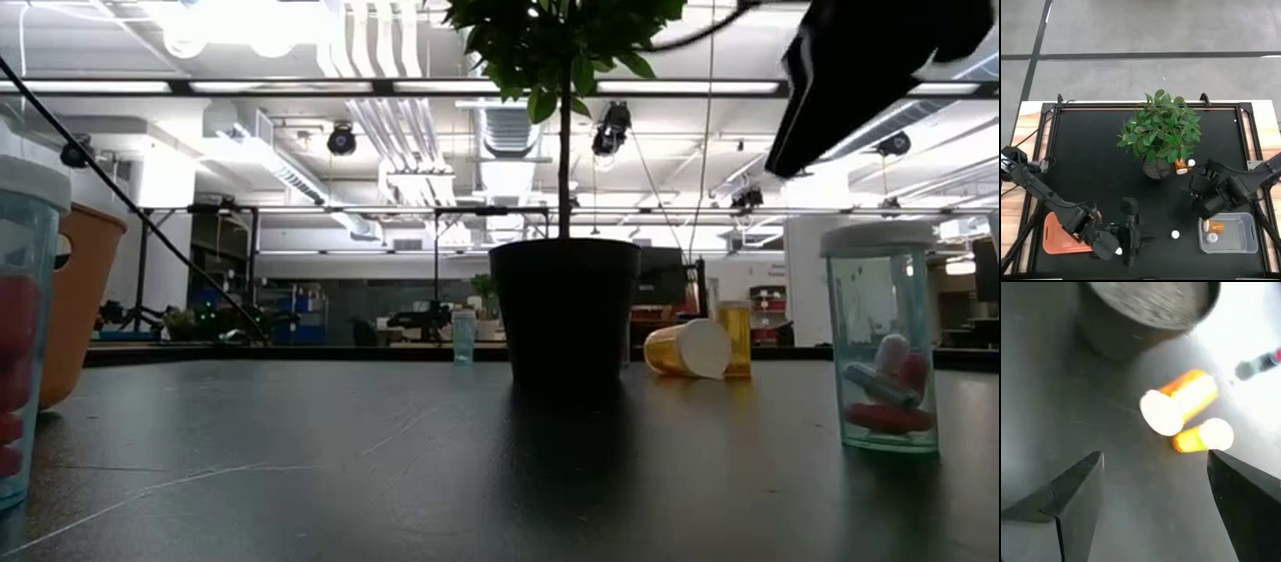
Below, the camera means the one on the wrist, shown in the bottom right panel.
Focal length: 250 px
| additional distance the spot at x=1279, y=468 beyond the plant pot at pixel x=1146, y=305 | 5 inches |
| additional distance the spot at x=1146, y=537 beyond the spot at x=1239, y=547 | 6 inches |
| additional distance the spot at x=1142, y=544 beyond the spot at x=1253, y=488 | 6 inches |
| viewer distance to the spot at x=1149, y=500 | 9 inches |
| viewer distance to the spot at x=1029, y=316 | 9 inches |
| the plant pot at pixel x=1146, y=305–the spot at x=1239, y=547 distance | 6 inches |
